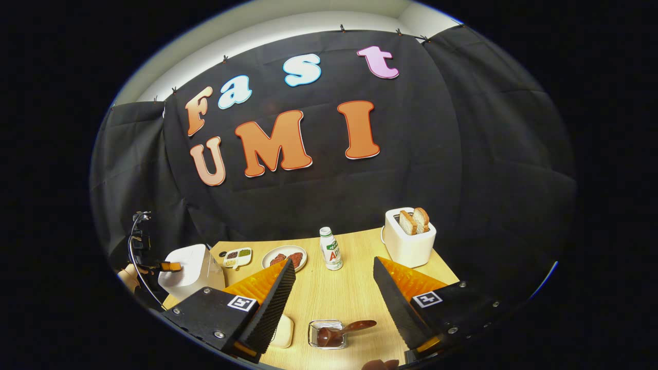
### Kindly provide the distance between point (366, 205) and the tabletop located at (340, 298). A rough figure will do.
21in.

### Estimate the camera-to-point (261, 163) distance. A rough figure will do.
30in.

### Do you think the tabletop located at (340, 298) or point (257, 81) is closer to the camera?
The tabletop located at (340, 298).

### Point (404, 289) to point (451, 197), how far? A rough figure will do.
36in.

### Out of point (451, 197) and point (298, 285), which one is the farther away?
Point (451, 197).

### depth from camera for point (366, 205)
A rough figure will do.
32in.

